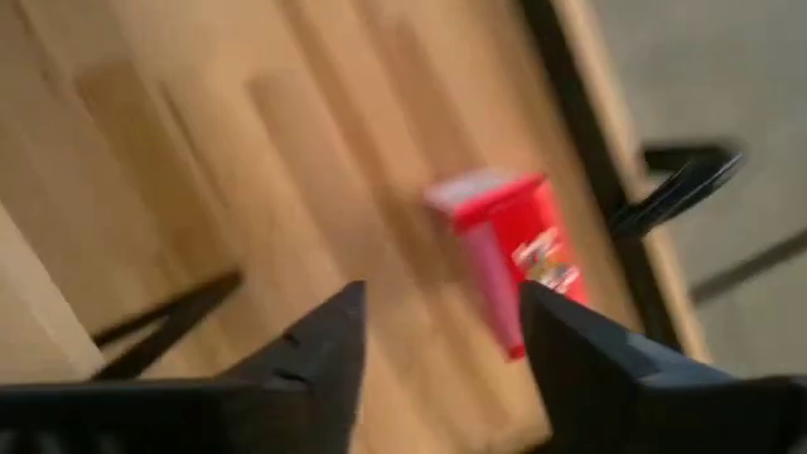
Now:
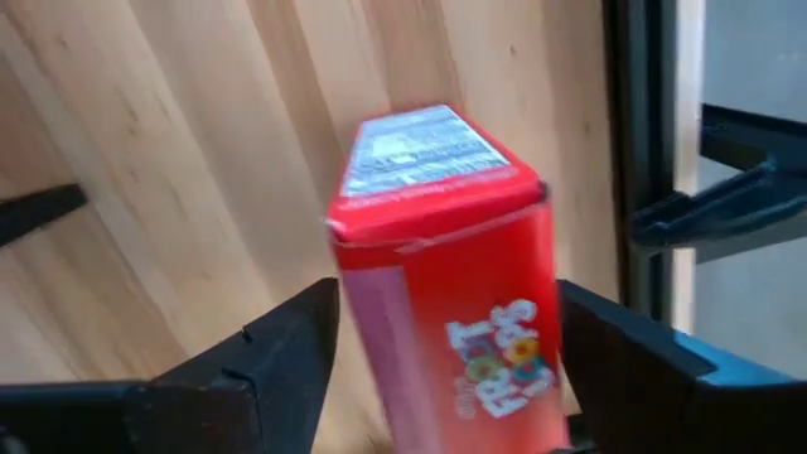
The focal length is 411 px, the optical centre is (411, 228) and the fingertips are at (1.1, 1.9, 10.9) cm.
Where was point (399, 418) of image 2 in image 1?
[496, 306]
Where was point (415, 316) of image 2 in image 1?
[500, 244]
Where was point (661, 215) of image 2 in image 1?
[630, 211]
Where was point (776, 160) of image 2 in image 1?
[695, 159]
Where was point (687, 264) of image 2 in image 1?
[661, 245]
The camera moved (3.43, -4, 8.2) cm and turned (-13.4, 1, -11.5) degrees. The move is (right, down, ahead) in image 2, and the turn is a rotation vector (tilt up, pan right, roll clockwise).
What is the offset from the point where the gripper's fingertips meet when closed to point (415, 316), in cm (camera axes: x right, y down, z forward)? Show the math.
Match in image 1: (500, 244)
Lens distortion: small
Without the rotation = (500, 244) rotated by (13.4, -1, 11.5) degrees = (498, 165)
Shift in y = 165 - 316 = -151 px
Pixels from centre = 165 - 228 = -63 px
Depth = (focal length * move down - pixels from centre * move ahead) / shift = (411 * (-4) - (-63) * 8.2) / (-151) = (-1644 - (-516.6)) / (-151) = -1127.4 / (-151) = 7.5 cm
Right of the camera = (x - centre x) * depth / focal length = (415 - 411) * 7.5 / 411 = 0.1 cm
Down from the camera = (y - centre y) * depth / focal length = (316 - 228) * 7.5 / 411 = 1.6 cm
From the fingertips = (right, down, depth) - fingertips = (0.1, 1.6, 7.5) - (1.1, 1.9, 10.9) = (-1.0, -0.3, -3.4) cm
Between the fingers? maybe
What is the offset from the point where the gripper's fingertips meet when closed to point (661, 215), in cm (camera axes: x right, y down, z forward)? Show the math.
Match in image 1: (630, 211)
Lens distortion: small
Without the rotation = (630, 211) rotated by (13.4, -1, 11.5) degrees = (635, 158)
Shift in y = 158 - 215 = -57 px
Pixels from centre = 158 - 228 = -70 px
Depth = (focal length * move down - pixels from centre * move ahead) / shift = (411 * (-4) - (-70) * 8.2) / (-57) = (-1644 - (-574)) / (-57) = -1070 / (-57) = 18.8 cm
Right of the camera: about 11.6 cm
Down from the camera: about -0.6 cm
From the fingertips = (right, down, depth) - fingertips = (11.6, -0.6, 18.8) - (1.1, 1.9, 10.9) = (10.5, -2.5, 7.9) cm
Between the fingers? no
